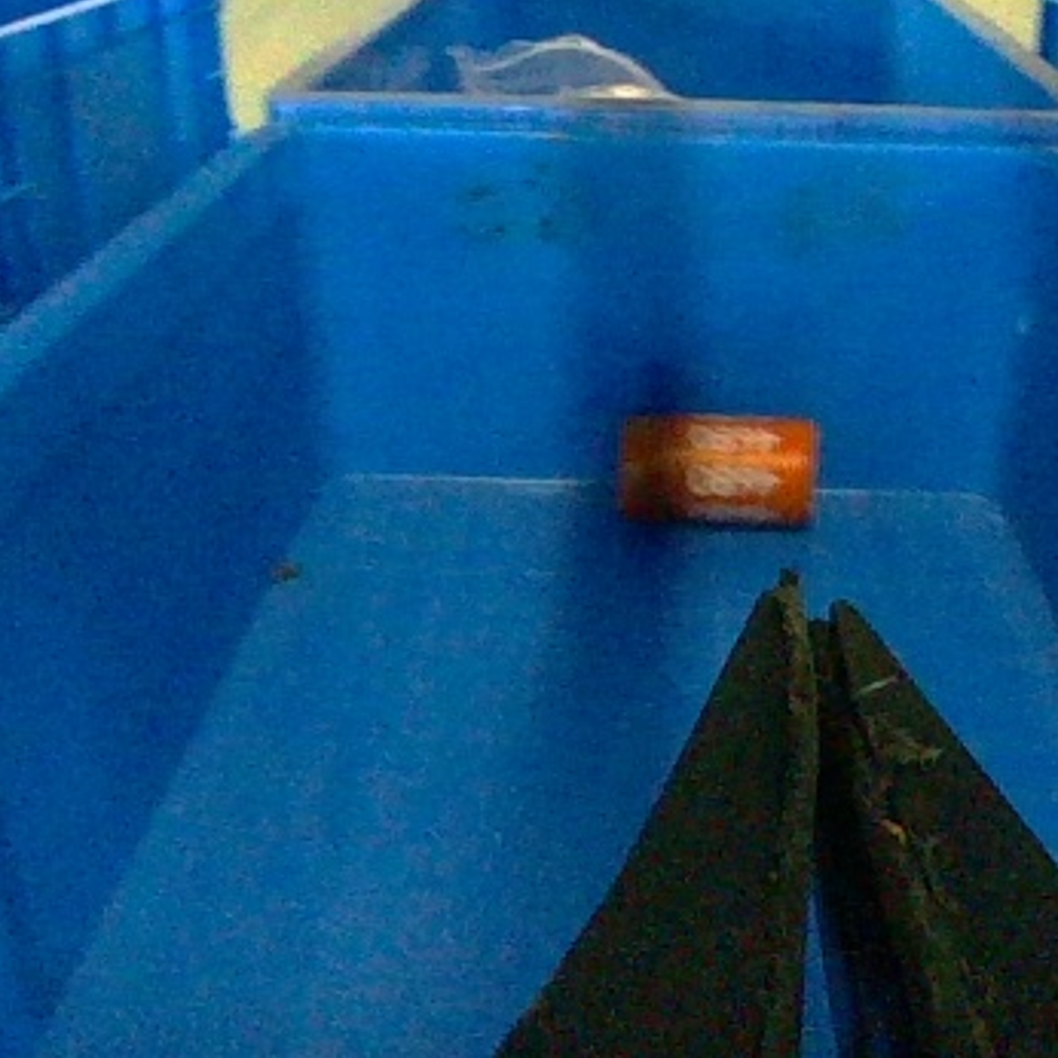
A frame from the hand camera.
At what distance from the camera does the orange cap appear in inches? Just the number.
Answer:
18.9
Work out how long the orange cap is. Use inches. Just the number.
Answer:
3.1
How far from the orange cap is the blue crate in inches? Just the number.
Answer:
10.5
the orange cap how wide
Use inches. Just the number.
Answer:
1.7
